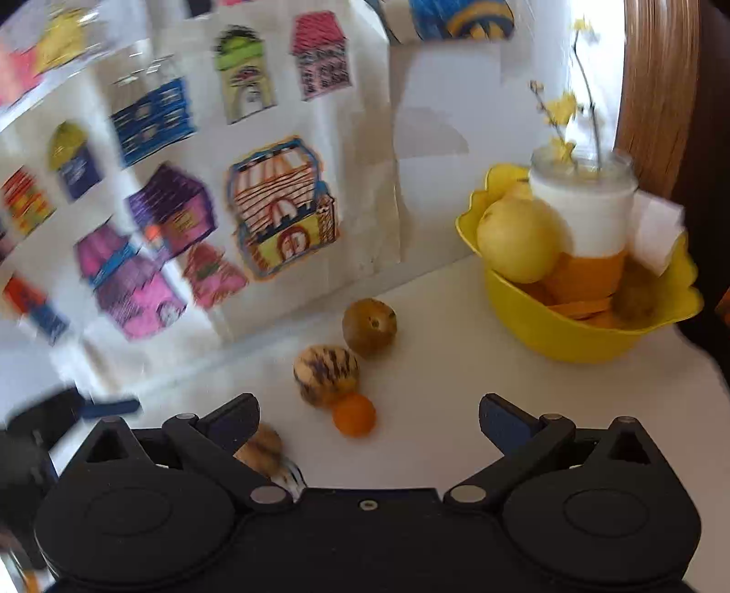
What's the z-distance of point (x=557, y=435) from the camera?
7.2 cm
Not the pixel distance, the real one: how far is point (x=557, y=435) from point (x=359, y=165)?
23.9 cm
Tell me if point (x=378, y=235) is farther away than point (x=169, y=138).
Yes
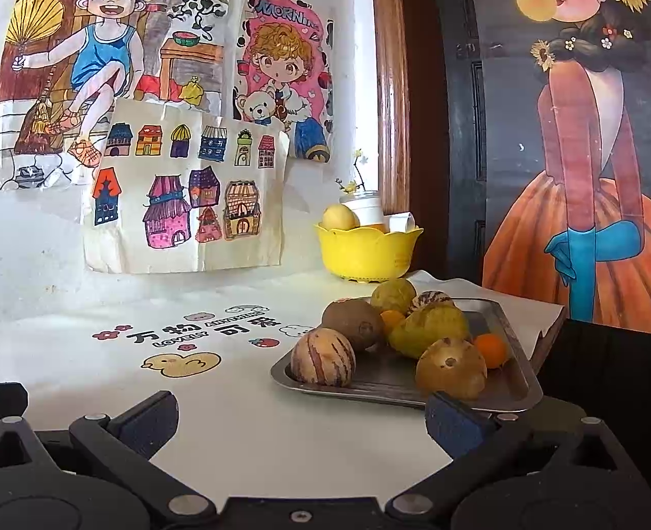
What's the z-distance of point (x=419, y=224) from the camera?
85.4 cm
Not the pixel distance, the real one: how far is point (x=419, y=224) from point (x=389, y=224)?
14.1 cm
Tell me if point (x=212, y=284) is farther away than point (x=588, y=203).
No
